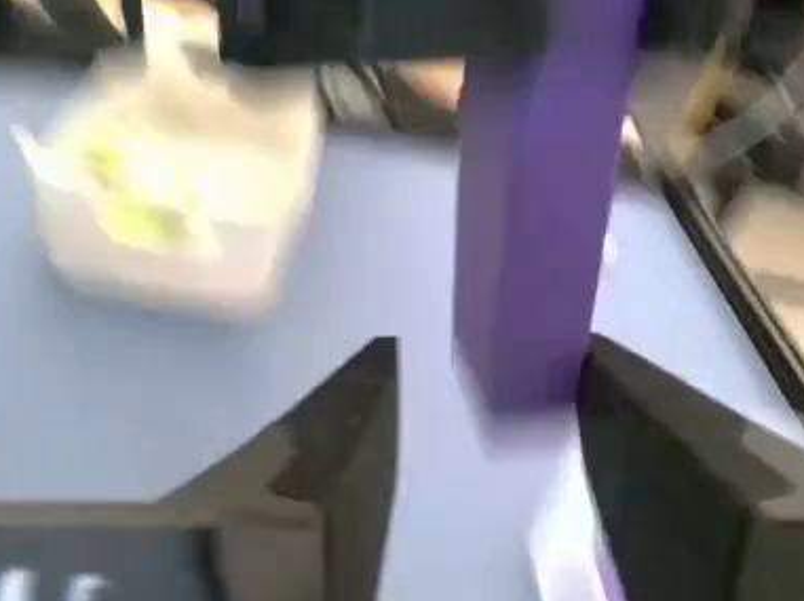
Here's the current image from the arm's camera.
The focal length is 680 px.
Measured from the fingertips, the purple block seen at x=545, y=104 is 4.7 cm away.
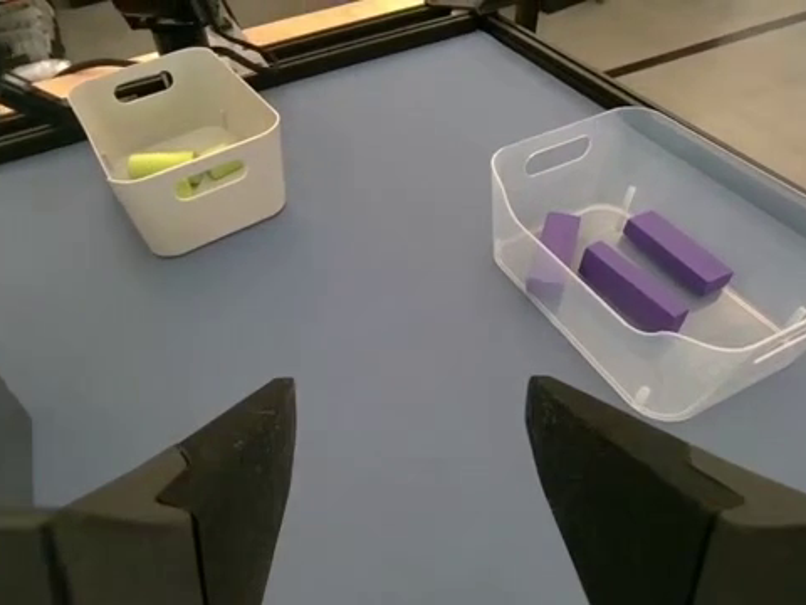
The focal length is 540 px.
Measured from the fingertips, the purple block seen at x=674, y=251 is 34.1 cm away.
